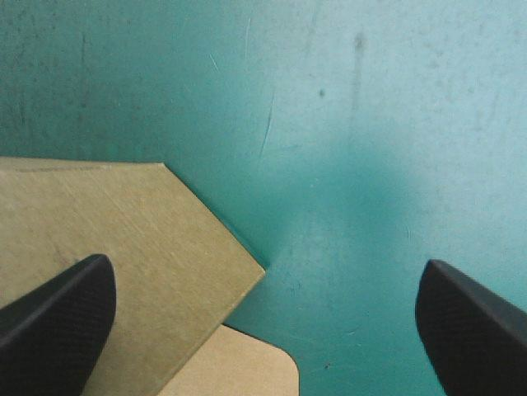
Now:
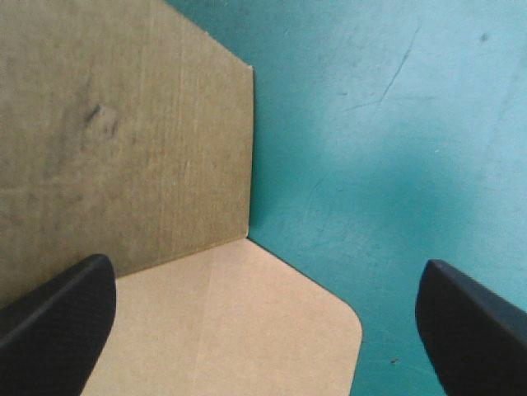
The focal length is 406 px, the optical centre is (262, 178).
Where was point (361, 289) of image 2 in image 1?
[287, 313]
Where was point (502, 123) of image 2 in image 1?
[353, 154]
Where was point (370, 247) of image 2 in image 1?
[285, 276]
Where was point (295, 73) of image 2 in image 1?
[189, 148]
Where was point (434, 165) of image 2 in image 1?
[314, 198]
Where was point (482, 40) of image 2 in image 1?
[321, 95]
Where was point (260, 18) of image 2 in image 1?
[150, 110]
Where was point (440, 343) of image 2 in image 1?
on the gripper
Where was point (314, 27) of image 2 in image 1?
[195, 109]
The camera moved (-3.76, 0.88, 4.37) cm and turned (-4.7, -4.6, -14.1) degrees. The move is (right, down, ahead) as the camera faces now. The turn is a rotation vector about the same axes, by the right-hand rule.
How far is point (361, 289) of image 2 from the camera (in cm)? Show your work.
Match in image 1: (287, 313)
Lens distortion: small
With the camera's turn undone = (287, 313) rotated by (4.7, 4.6, 14.1) degrees = (290, 284)
Shift in x = 290 - 361 = -71 px
Pixels from centre = 290 - 262 = 28 px
Depth = (focal length * move right - pixels from centre * move ahead) / shift = (406 * (-3.76) - 28 * 4.37) / (-71) = (-1526.56 - 122.36) / (-71) = -1648.92 / (-71) = 23.2 cm
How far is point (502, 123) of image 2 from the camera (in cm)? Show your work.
Match in image 1: (353, 154)
Lens distortion: small
With the camera's turn undone = (353, 154) rotated by (4.7, 4.6, 14.1) degrees = (396, 147)
Shift in x = 396 - 502 = -106 px
Pixels from centre = 396 - 262 = 134 px
Depth = (focal length * move right - pixels from centre * move ahead) / shift = (406 * (-3.76) - 134 * 4.37) / (-106) = (-1526.56 - 585.58) / (-106) = -2112.14 / (-106) = 19.9 cm
